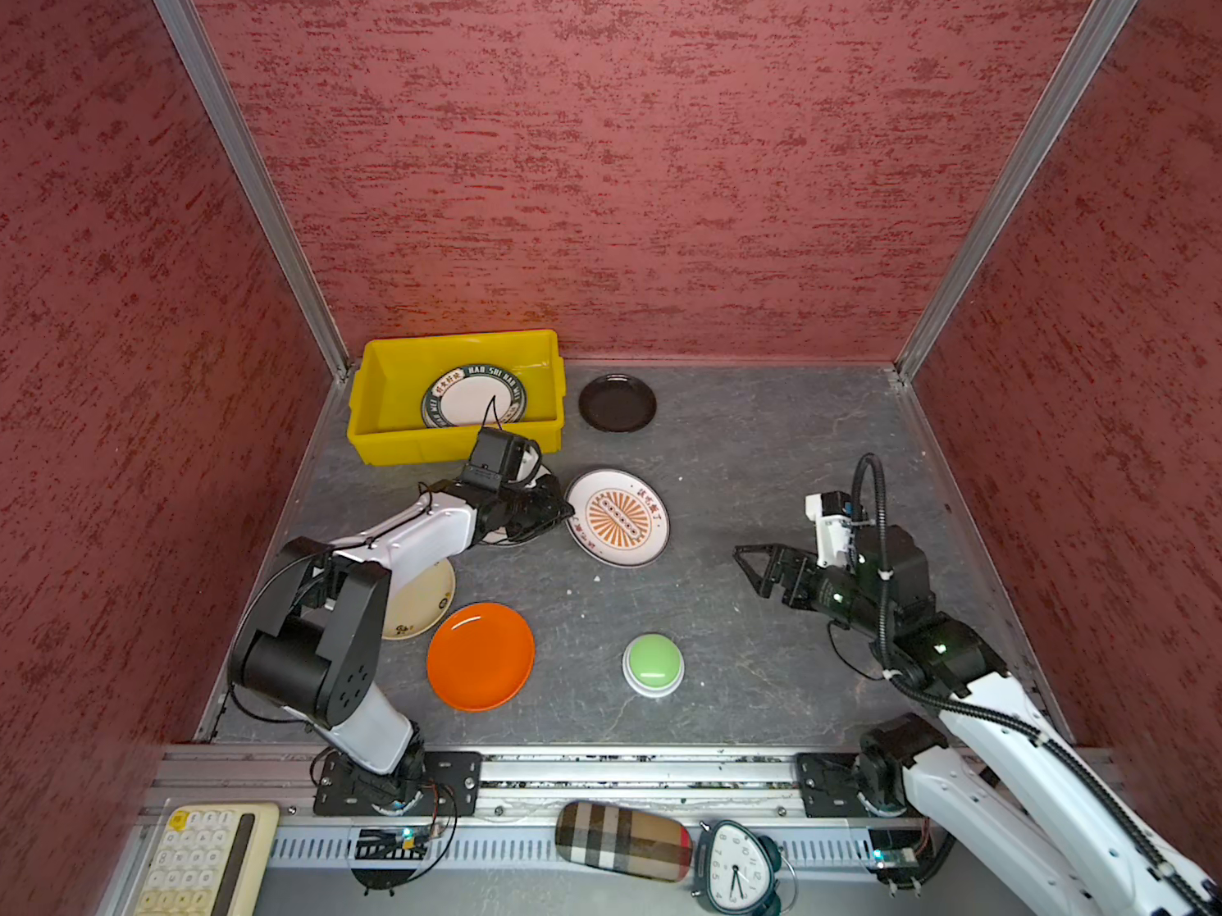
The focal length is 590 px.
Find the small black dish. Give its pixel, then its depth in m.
(615, 401), 1.167 m
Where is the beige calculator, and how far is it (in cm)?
(204, 848), 68.8 cm
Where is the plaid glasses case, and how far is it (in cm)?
(608, 836), 69.0 cm
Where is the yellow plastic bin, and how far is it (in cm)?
(388, 425), 113.0 cm
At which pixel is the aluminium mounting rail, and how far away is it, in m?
(529, 782), 0.765 m
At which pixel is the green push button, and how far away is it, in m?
(653, 665), 0.832 m
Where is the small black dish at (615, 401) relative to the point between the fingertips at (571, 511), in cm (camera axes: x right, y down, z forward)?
7.6, -17.9, 24.1
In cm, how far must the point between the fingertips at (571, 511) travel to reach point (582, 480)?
6.0
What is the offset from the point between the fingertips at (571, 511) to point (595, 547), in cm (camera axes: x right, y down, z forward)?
3.7, 5.2, -2.0
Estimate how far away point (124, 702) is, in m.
0.706
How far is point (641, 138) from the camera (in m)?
0.910
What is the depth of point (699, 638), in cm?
88.4
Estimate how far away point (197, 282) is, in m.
0.838
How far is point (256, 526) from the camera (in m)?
0.985
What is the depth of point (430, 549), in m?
0.594
